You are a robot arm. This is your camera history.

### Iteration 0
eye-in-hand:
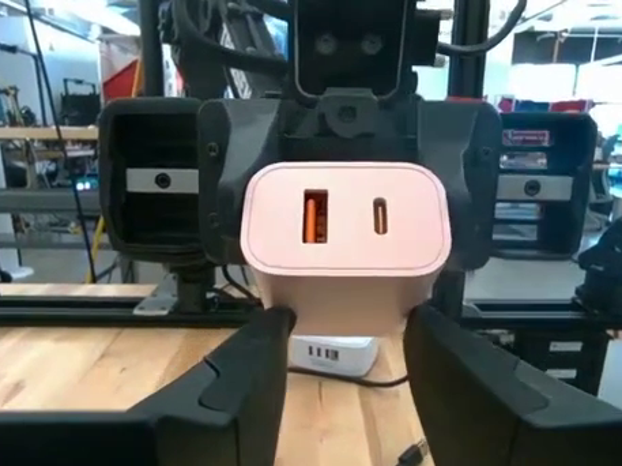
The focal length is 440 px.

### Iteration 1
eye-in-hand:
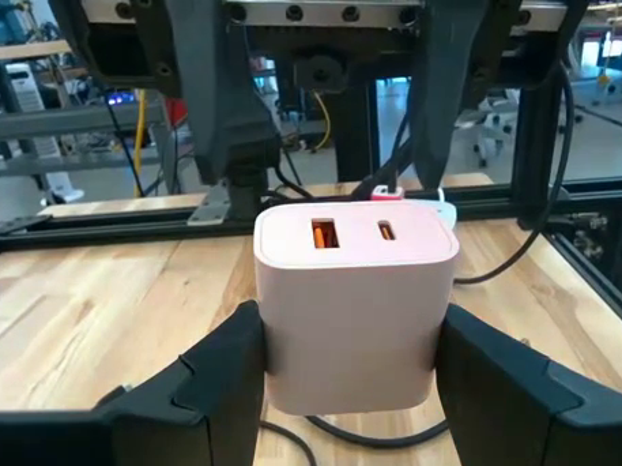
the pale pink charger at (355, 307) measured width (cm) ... 4
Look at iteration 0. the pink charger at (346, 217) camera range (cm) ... 10
